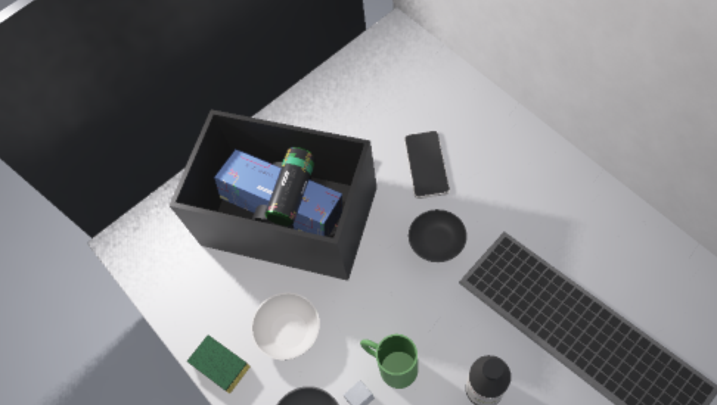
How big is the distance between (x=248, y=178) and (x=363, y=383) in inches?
16.20

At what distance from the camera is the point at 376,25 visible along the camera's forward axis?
57.33 inches

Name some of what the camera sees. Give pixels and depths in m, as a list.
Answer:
- mug [394,360]: 1.106 m
- bottle [487,382]: 0.951 m
- phone [427,165]: 1.272 m

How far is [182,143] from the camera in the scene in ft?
4.96

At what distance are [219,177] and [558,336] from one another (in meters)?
0.65

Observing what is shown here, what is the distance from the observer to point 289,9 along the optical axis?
1.47 m

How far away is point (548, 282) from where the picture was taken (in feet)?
3.71

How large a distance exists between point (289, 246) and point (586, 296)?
0.52 metres

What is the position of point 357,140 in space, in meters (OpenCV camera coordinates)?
(-0.002, -0.106, 1.121)

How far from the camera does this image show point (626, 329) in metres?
1.08

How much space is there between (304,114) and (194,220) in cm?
36.6

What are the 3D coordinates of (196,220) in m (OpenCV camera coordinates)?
(-0.281, 0.031, 1.121)

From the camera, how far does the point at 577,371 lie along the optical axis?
1.06m

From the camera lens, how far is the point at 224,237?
1.16m

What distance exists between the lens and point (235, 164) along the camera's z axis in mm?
1175
